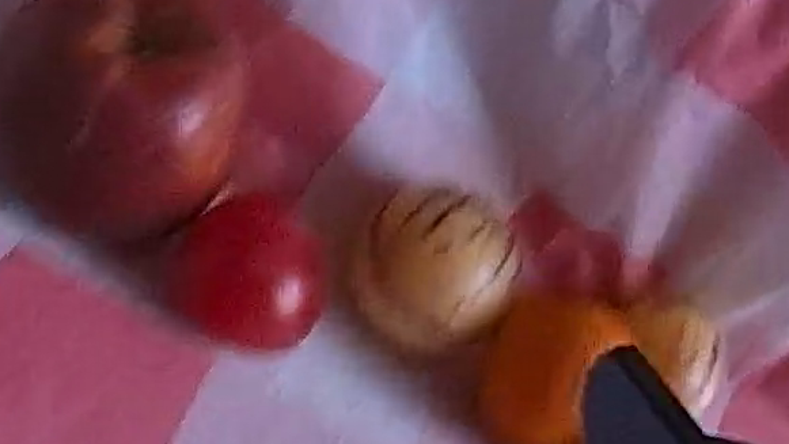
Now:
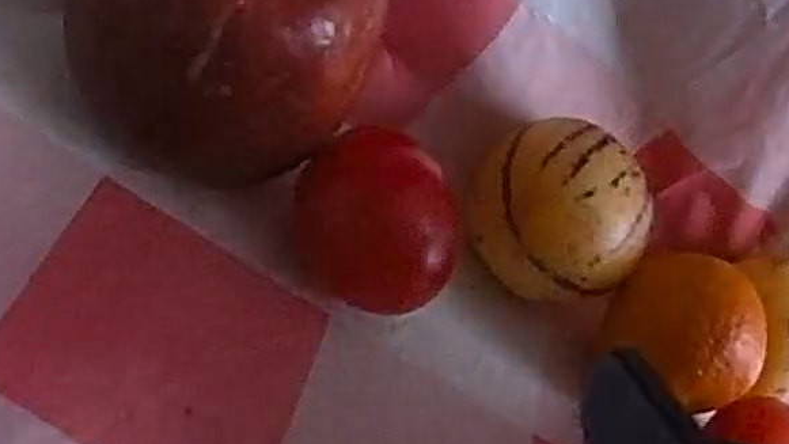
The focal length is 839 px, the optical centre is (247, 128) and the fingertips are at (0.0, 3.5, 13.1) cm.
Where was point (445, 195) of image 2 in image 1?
[304, 252]
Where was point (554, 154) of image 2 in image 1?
[414, 214]
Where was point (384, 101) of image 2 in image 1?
[270, 173]
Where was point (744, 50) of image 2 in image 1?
[599, 109]
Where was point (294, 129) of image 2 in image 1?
[164, 197]
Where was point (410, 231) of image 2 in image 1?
[271, 285]
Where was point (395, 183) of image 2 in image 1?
[254, 241]
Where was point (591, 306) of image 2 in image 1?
[467, 351]
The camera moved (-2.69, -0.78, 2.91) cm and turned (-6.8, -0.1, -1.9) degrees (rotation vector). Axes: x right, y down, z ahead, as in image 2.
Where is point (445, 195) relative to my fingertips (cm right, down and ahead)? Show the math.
Same point in image 1: (304, 252)
Lens distortion: small
Corrected for the turn = (304, 252) rotated by (6.8, 0.1, 1.9) degrees = (302, 153)
Shift in x = 302 - 445 = -143 px
Pixels from centre = 302 - 247 = 55 px
Depth = (focal length * move right - pixels from centre * move ahead) / shift = (839 * (-2.69) - 55 * 2.91) / (-143) = (-2256.91 - 160.05) / (-143) = -2416.96 / (-143) = 16.9 cm
Right of the camera = (x - centre x) * depth / focal length = (445 - 247) * 16.9 / 839 = 4.0 cm
Down from the camera = (y - centre y) * depth / focal length = (195 - 128) * 16.9 / 839 = 1.3 cm
Offset = (right, down, depth) - fingertips = (4.0, 1.3, 16.9) - (0.0, 3.5, 13.1) = (4.0, -2.2, 3.8) cm
Between the fingers? no
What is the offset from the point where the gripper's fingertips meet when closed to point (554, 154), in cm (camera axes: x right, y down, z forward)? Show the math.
Same point in image 1: (414, 214)
Lens distortion: too large to triangulate
Estimated depth ~ 18.3 cm
Right of the camera ~ 7.0 cm
Down from the camera ~ 0.6 cm
Offset = (right, down, depth) - fingertips = (7.0, 0.6, 18.3) - (0.0, 3.5, 13.1) = (7.0, -2.9, 5.2) cm
Between the fingers? no
